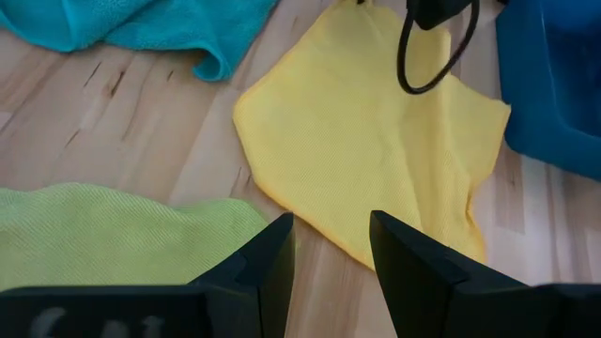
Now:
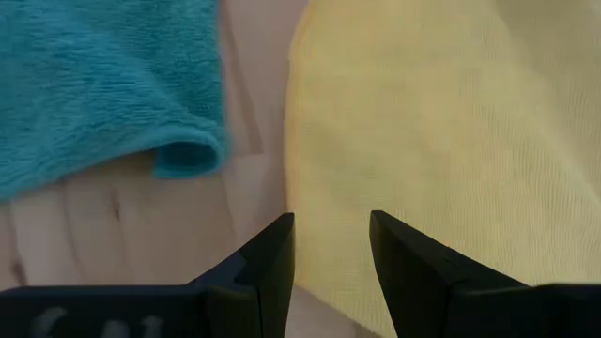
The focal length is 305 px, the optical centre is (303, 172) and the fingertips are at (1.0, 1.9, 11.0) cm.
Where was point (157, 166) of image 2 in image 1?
[195, 66]
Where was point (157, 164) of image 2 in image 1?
[197, 65]
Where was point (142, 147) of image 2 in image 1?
[187, 48]
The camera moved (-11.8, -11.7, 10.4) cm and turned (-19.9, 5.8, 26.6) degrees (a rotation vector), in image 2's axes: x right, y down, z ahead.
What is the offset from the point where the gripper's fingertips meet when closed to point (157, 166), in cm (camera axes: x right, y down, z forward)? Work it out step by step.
Match in image 1: (195, 66)
Lens distortion: small
Corrected for the turn = (195, 66) rotated by (19.9, -5.8, -26.6) degrees = (63, 8)
Shift in y = 8 − 166 = -158 px
Pixels from centre = 8 − 172 = -164 px
Depth = (focal length × move down − pixels from centre × move ahead) / shift = (305 × (-11.7) − (-164) × 10.4) / (-158) = (-3568.5 − (-1705.6)) / (-158) = -1862.9 / (-158) = 11.8 cm
Right of the camera = (x − centre x) × depth / focal length = (157 − 303) × 11.8 / 305 = -5.6 cm
Down from the camera = (y − centre y) × depth / focal length = (166 − 172) × 11.8 / 305 = -0.2 cm
Offset = (right, down, depth) − fingertips = (-5.6, -0.2, 11.8) − (1.0, 1.9, 11.0) = (-6.6, -2.1, 0.8) cm
Between the fingers? no
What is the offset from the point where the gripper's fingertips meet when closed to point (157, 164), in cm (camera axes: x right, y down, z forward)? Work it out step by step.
Match in image 1: (197, 65)
Lens distortion: small
Corrected for the turn = (197, 65) rotated by (19.9, -5.8, -26.6) degrees = (65, 6)
Shift in y = 6 − 164 = -158 px
Pixels from centre = 6 − 172 = -166 px
Depth = (focal length × move down − pixels from centre × move ahead) / shift = (305 × (-11.7) − (-166) × 10.4) / (-158) = (-3568.5 − (-1726.4)) / (-158) = -1842.1 / (-158) = 11.7 cm
Right of the camera = (x − centre x) × depth / focal length = (157 − 303) × 11.7 / 305 = -5.6 cm
Down from the camera = (y − centre y) × depth / focal length = (164 − 172) × 11.7 / 305 = -0.3 cm
Offset = (right, down, depth) − fingertips = (-5.6, -0.3, 11.7) − (1.0, 1.9, 11.0) = (-6.6, -2.2, 0.7) cm
Between the fingers? no
